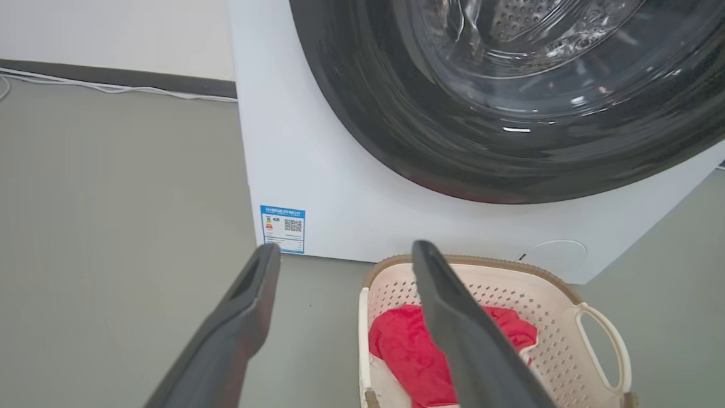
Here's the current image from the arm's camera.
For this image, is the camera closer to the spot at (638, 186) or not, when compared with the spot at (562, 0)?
no

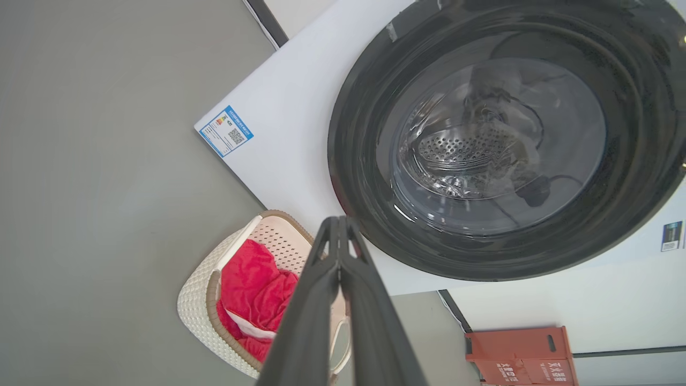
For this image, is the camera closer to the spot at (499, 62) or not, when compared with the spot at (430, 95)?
yes

